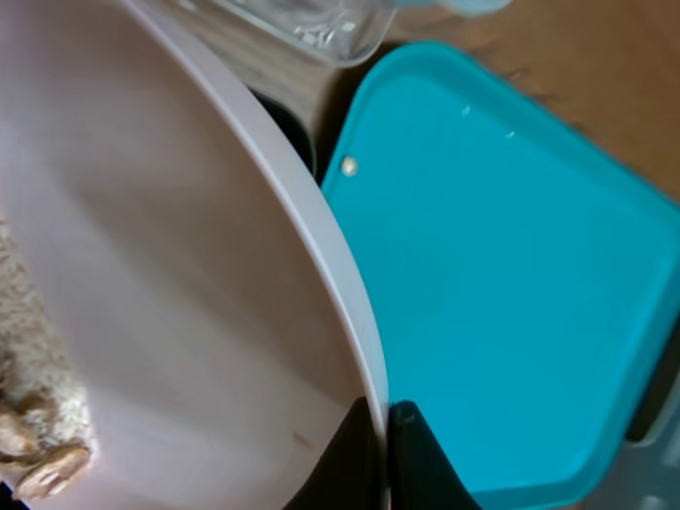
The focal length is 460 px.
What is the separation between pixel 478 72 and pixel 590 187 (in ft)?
0.52

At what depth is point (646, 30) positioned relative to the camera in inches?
12.46

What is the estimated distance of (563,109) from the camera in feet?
0.98

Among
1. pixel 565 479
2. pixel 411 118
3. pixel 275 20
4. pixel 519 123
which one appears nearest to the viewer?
pixel 275 20

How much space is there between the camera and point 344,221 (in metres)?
0.24

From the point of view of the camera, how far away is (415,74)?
23.4 centimetres

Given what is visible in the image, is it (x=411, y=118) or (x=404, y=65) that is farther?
(x=411, y=118)

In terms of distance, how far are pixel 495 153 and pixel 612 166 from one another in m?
0.11

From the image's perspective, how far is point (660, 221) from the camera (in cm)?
38.9

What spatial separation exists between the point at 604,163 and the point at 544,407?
0.22 meters

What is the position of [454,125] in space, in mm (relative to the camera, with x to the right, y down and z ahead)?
(66, -74, 259)

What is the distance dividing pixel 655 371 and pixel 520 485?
0.643 ft

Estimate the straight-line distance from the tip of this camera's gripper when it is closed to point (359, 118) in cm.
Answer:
16.6

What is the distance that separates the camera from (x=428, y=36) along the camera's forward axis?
239 mm

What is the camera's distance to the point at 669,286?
1.399 feet

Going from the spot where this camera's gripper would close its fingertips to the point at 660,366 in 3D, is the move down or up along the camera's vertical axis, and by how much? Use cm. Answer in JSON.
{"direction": "down", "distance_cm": 8.4}

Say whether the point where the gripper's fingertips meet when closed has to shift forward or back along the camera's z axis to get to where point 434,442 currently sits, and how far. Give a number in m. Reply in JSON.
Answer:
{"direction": "back", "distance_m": 0.023}

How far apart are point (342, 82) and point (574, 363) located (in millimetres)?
324

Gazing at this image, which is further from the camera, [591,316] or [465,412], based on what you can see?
[591,316]

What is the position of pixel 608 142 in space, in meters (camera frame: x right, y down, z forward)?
(0.206, -0.086, 0.333)

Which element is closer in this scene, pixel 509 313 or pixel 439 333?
pixel 439 333

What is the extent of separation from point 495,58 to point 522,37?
0.02 metres

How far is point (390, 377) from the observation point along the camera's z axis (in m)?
0.29

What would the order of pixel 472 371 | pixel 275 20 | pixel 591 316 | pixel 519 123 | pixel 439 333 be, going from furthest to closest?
1. pixel 591 316
2. pixel 472 371
3. pixel 439 333
4. pixel 519 123
5. pixel 275 20

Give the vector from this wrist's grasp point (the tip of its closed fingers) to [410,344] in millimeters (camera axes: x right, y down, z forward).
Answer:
(37, 24, 199)

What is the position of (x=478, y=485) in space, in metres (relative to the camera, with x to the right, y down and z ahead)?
(0.117, 0.195, 0.378)

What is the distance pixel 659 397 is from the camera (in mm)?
449
